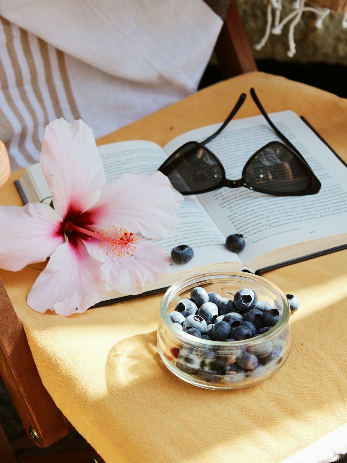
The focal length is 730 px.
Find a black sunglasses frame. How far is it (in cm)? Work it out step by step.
Position in the image: (242, 181)
Edges: (168, 156), (309, 166)
Apparent span = √((309 - 168)² + (166 - 156)²) = 141 px
Physical span ≈ 13.2 cm
Distance from the camera = focal length × physical span / apparent span = 730 × 13.2 / 141 = 68.3 cm
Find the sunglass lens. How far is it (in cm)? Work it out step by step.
Position in the image: (277, 171)
Edges: (247, 165), (311, 178)
Apparent span = √((311 - 247)² + (178 - 165)²) = 65 px
Physical span ≈ 6.1 cm
Distance from the camera = focal length × physical span / apparent span = 730 × 6.1 / 65 = 68.5 cm
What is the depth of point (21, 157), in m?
0.812
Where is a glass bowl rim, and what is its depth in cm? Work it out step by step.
Position in the image: (223, 343)
Edges: (159, 312), (290, 309)
Apparent span = √((290 - 159)² + (312 - 309)²) = 131 px
Physical span ≈ 8.8 cm
Distance from the camera = focal length × physical span / apparent span = 730 × 8.8 / 131 = 49.0 cm
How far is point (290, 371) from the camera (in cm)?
51.2
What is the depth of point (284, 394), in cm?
49.7
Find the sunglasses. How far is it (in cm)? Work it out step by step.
Position in the image: (256, 170)
Edges: (162, 164), (311, 169)
Apparent span = √((311 - 162)² + (169 - 164)²) = 149 px
Physical span ≈ 13.9 cm
Distance from the camera = focal length × physical span / apparent span = 730 × 13.9 / 149 = 68.1 cm
